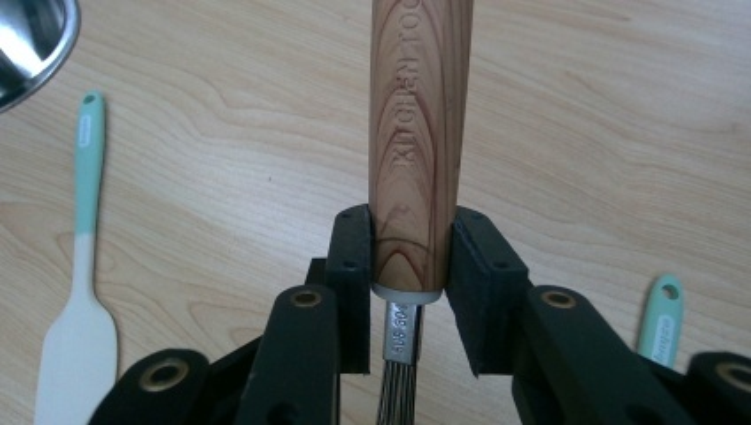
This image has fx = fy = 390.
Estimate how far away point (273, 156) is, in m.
0.233
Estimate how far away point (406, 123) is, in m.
0.086
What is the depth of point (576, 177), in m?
0.212
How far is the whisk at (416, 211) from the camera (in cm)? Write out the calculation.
Real size ≈ 2.0 cm
Endpoints: (370, 210), (454, 213)
Apparent size = √((454 - 370)² + (213 - 210)²) = 84 px
Distance = focal length · real size / apparent size = 390 · 2.0 / 84 = 9.3 cm
